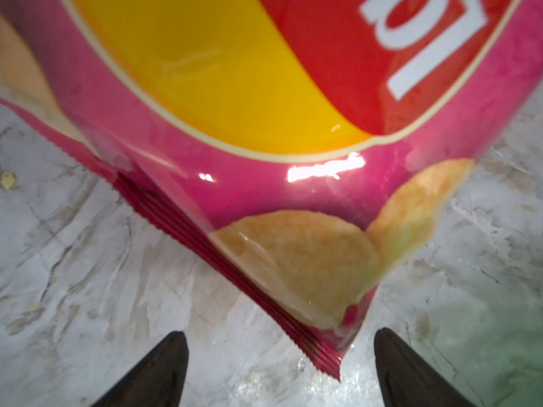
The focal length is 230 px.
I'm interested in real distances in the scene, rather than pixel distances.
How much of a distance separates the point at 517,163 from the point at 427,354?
11.5 centimetres

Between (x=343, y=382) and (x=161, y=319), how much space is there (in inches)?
4.48

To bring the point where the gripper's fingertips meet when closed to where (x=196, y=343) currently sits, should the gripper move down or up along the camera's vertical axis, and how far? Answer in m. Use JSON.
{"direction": "down", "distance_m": 0.025}

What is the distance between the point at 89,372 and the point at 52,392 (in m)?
0.027

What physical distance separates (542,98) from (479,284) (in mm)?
105

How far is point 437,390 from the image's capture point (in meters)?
0.058

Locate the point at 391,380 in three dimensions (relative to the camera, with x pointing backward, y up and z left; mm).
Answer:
(-76, -58, -42)

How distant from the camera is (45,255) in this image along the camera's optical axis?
0.467 feet

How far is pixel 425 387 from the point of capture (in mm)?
59

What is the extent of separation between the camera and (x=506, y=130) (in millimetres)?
126

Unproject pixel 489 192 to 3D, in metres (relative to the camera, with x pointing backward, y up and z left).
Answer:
(-0.126, 0.006, -0.125)

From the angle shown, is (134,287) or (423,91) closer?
(423,91)

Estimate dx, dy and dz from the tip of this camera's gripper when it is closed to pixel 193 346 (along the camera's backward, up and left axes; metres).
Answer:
(-0.042, -0.027, 0.050)

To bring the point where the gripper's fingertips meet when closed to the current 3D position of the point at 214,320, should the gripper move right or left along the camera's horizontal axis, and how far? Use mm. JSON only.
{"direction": "left", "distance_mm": 37}

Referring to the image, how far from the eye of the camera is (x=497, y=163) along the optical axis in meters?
0.126

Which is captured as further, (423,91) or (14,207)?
(14,207)

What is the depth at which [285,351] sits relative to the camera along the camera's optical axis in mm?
132

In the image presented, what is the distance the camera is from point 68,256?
0.141 metres

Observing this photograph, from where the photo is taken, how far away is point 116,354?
0.456ft

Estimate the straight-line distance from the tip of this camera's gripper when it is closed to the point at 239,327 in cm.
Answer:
4.9

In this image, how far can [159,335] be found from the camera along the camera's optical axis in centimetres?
13.7

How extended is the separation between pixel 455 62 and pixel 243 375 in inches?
6.36

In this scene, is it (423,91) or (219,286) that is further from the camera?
(219,286)

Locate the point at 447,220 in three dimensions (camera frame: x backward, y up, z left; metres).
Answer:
(-0.127, -0.009, -0.102)
